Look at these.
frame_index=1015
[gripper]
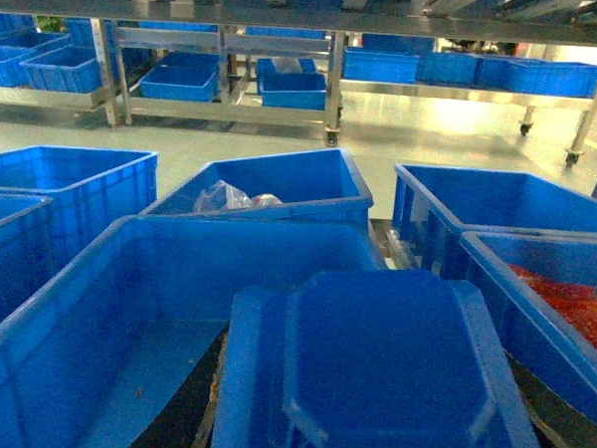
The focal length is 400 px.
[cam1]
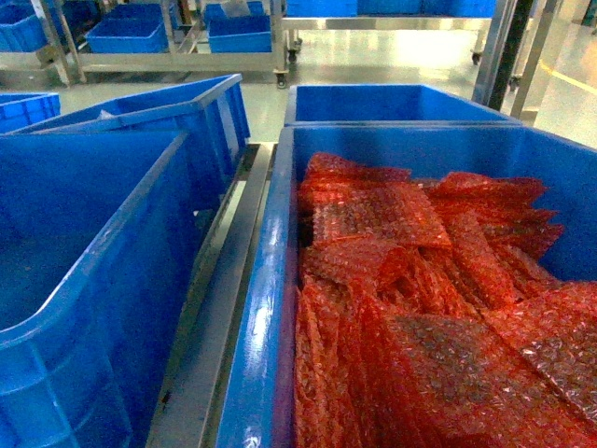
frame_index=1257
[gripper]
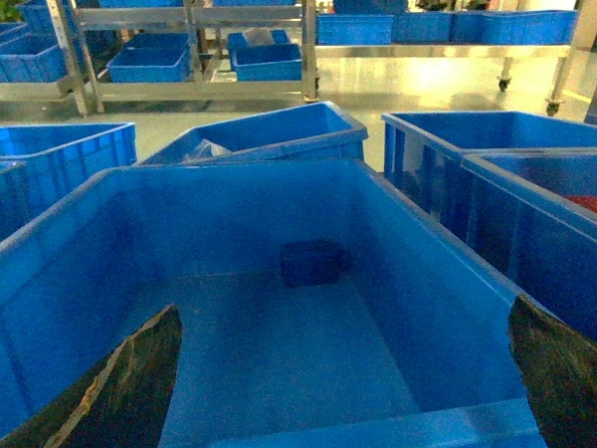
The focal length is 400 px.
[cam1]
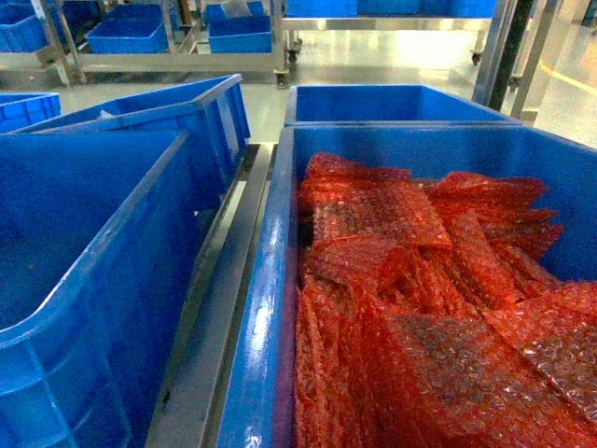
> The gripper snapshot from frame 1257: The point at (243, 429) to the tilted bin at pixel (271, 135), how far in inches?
It comes to 28.9 inches.
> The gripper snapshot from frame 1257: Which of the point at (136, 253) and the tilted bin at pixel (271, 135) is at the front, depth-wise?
The point at (136, 253) is closest.
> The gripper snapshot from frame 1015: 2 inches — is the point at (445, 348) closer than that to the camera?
no
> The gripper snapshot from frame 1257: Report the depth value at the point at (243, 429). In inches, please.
13.3 inches or so.
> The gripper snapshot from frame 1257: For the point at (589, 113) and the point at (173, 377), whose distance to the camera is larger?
The point at (589, 113), by depth.
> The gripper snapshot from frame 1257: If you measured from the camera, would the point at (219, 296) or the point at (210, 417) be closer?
That's the point at (210, 417).
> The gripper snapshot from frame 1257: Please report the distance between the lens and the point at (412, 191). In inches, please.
The depth is 30.8 inches.
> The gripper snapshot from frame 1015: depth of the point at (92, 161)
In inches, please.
Around 40.2 inches.
